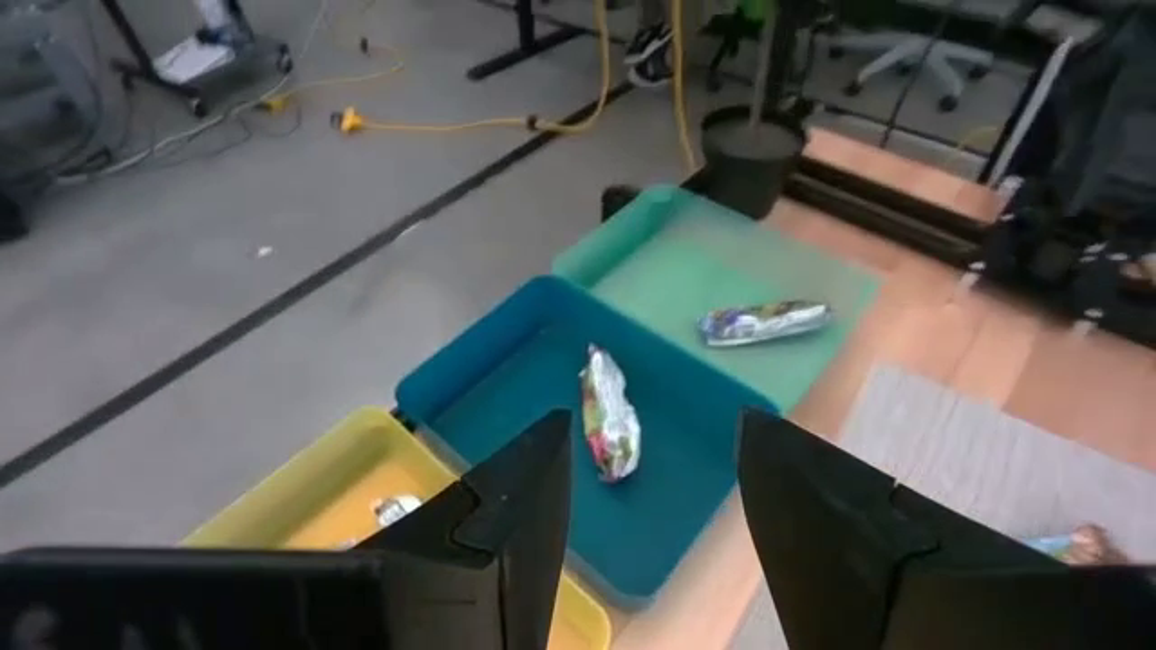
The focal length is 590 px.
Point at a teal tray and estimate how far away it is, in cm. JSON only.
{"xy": [680, 259], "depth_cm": 65.9}
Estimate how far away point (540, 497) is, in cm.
7.3
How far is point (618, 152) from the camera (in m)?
2.422
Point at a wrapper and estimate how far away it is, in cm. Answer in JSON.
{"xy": [611, 427], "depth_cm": 48.2}
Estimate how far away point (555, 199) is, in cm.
221.3
